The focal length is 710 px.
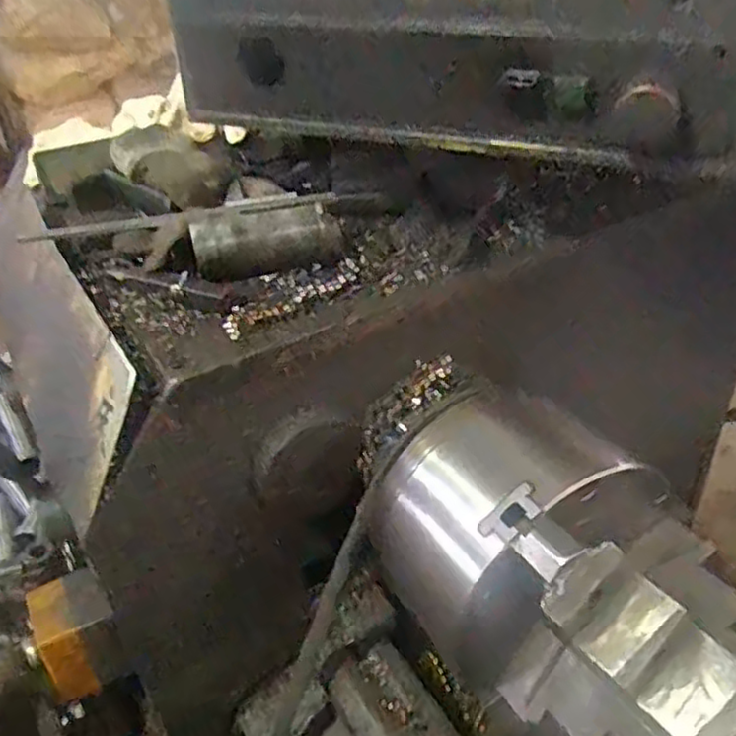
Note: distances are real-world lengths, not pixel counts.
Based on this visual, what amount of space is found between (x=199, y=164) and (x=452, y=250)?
231 mm

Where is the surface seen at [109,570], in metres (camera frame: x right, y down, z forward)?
(-0.204, 0.160, 0.545)

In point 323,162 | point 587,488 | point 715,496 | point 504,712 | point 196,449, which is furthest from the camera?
point 715,496

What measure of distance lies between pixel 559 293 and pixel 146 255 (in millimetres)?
398

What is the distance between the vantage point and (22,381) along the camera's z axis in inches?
29.62

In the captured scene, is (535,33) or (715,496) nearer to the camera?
(535,33)

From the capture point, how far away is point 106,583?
55.2 cm

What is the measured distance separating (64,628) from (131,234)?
333 mm

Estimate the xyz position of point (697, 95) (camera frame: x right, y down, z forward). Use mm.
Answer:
(203, -168, 455)

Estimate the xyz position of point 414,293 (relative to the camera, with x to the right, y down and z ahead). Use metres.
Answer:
(0.037, -0.058, 0.567)

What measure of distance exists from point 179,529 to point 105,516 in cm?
6.4

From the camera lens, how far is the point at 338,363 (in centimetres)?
54.1

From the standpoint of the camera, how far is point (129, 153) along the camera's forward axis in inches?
25.00

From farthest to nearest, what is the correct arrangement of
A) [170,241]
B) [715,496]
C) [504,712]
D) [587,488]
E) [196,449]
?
1. [715,496]
2. [504,712]
3. [170,241]
4. [196,449]
5. [587,488]

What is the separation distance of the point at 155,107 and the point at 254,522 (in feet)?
1.652

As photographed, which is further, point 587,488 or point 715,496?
point 715,496

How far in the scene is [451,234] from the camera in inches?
23.93

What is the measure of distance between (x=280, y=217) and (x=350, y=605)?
0.375 m

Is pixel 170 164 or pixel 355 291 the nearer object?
pixel 355 291

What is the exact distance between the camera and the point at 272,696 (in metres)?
0.698

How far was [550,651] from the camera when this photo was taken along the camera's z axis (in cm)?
50.1

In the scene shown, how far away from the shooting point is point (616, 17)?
1.514 ft

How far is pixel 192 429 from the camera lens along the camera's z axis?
0.500 m
